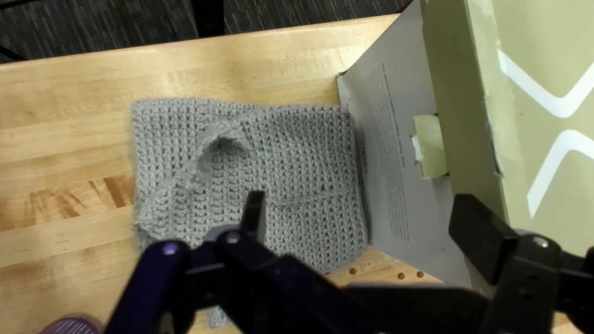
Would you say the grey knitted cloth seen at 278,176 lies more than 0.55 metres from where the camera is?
no
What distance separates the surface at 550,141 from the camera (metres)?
0.160 metres
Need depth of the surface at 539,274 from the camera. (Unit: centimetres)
9.2 centimetres
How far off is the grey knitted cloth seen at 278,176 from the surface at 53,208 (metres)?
0.183 metres
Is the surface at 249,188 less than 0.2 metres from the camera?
no
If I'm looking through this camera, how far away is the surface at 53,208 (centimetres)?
27.4 centimetres
